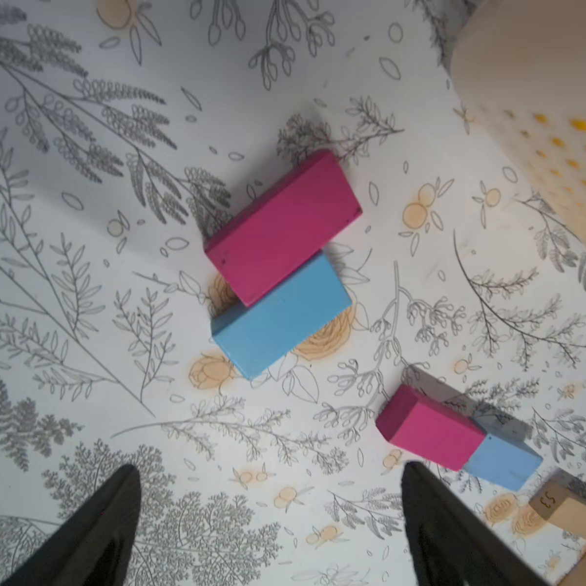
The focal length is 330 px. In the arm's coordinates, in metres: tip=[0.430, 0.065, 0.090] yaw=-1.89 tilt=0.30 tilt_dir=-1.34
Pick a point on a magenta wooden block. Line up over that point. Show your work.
Magenta wooden block: at (308, 206)
Spot straight below the gripper: (234, 373)
Error right in the image ≈ 0.030 m
Error up in the image ≈ 0.068 m
Image right, in the arm's axes = (cos(yaw), sin(yaw)) = (cos(-1.89), sin(-1.89)) = (-0.314, -0.949)
Image up, in the arm's axes = (-sin(yaw), cos(yaw)) = (0.949, -0.314)
Move = error right × image right + error up × image up = 0.030 × (-0.314, -0.949) + 0.068 × (0.949, -0.314) = (0.055, -0.050) m
Goal = tip + move = (0.430, 0.065) + (0.055, -0.050) = (0.485, 0.015) m
Length of the move = √(0.055² + (-0.050)²) = 0.074 m
Lined up to begin with (within 0.02 m)? 0.074 ≥ 0.02, so no
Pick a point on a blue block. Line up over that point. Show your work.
Blue block: at (260, 332)
Spot straight below the gripper: (234, 373)
Error right in the image ≈ 0.012 m
Error up in the image ≈ 0.019 m
Image right, in the arm's axes = (cos(yaw), sin(yaw)) = (cos(-1.89), sin(-1.89)) = (-0.314, -0.949)
Image up, in the arm's axes = (-sin(yaw), cos(yaw)) = (0.949, -0.314)
Move = error right × image right + error up × image up = 0.012 × (-0.314, -0.949) + 0.019 × (0.949, -0.314) = (0.014, -0.017) m
Goal = tip + move = (0.430, 0.065) + (0.014, -0.017) = (0.444, 0.048) m
Length of the move = √(0.014² + (-0.017)²) = 0.022 m
Lined up to begin with (within 0.02 m)? 0.022 ≥ 0.02, so no
